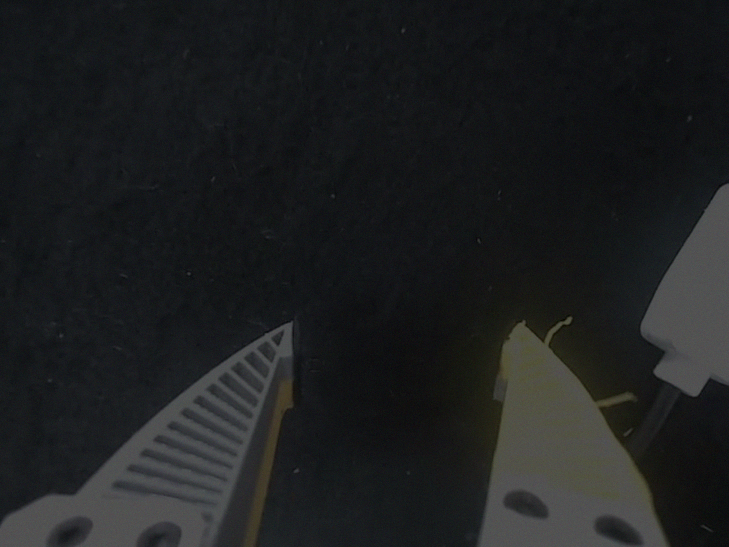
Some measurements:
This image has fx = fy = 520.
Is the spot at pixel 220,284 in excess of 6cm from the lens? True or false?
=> True.
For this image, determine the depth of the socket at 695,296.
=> 12.8cm.
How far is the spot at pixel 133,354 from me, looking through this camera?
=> 13.8cm.
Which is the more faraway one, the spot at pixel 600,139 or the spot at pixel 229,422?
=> The spot at pixel 600,139.
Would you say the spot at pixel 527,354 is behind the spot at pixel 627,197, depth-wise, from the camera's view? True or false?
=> False.
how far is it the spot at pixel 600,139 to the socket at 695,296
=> 4.7cm.
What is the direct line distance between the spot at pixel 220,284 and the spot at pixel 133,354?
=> 3.0cm.
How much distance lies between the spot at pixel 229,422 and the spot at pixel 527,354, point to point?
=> 6.1cm.
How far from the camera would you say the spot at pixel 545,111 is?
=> 14.0cm.
